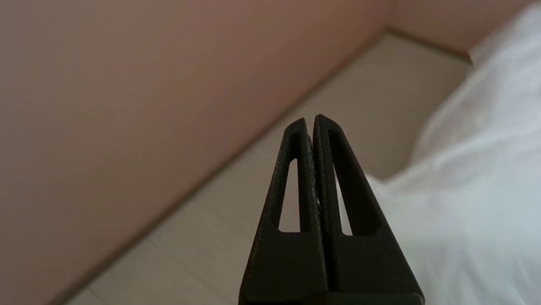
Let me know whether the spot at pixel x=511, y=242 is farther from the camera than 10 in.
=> yes
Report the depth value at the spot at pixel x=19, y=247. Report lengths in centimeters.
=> 70.3 cm
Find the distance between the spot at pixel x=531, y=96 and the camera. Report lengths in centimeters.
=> 75.1 cm
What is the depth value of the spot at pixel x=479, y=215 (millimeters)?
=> 531 mm
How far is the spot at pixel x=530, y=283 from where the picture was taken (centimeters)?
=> 49.5 cm
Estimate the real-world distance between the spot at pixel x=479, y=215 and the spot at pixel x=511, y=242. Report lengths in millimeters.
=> 56 mm
